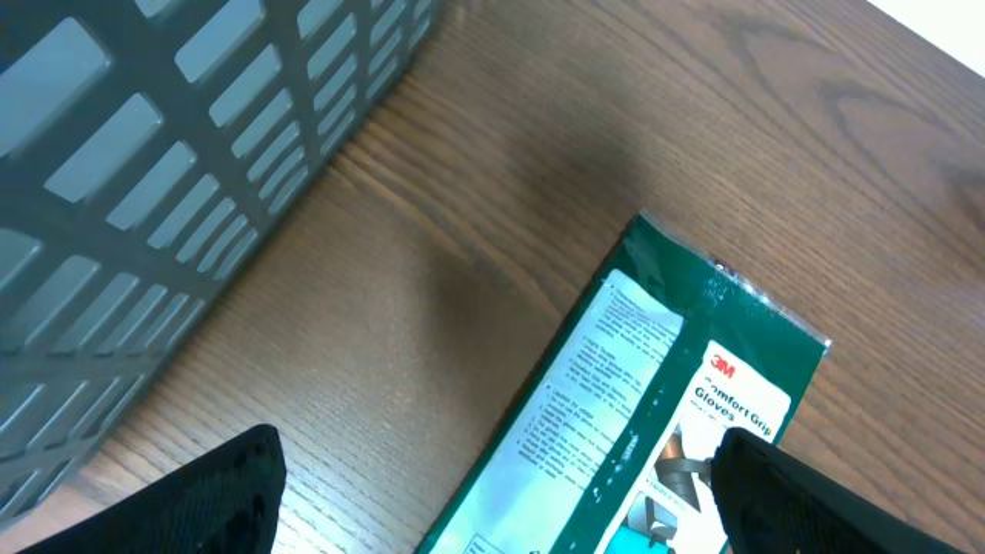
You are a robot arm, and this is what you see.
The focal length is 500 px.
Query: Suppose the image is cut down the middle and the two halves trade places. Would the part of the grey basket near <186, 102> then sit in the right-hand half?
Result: yes
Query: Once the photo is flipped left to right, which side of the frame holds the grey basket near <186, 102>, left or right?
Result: right
